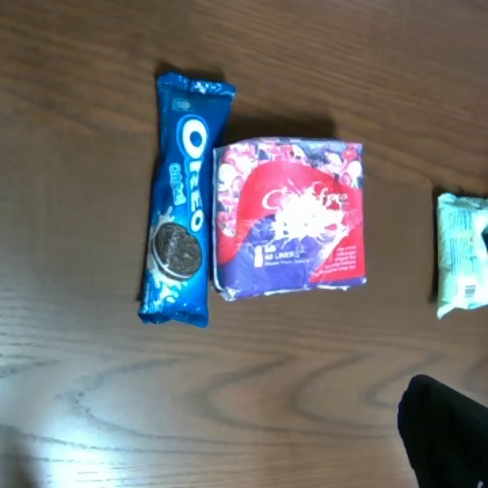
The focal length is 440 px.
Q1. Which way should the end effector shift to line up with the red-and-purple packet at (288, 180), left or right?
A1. right

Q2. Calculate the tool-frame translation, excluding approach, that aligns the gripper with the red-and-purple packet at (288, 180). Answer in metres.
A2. 0.077 m right, then 0.032 m down

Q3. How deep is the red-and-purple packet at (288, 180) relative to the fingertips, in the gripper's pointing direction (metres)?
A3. 0.254 m

